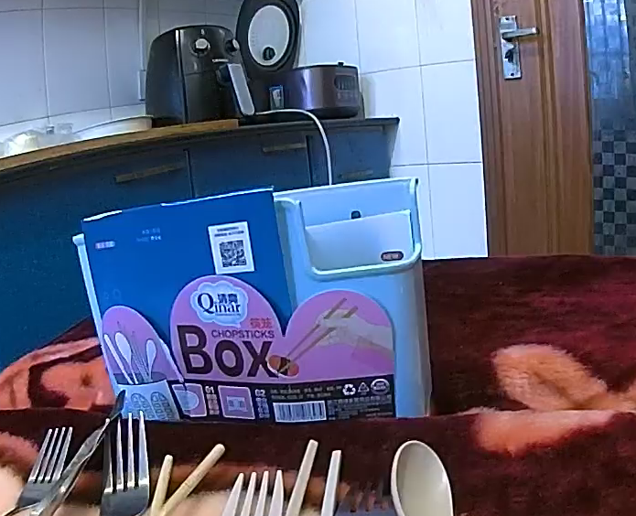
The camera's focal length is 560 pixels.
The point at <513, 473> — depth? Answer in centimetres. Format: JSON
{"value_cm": 20.0}
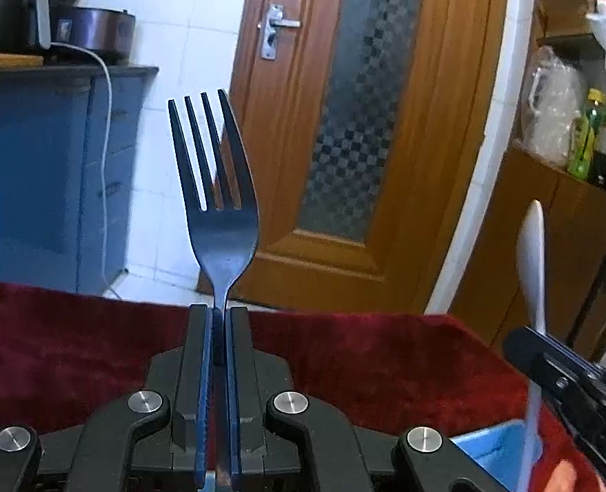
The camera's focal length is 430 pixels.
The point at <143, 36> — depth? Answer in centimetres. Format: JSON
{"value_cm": 122.6}
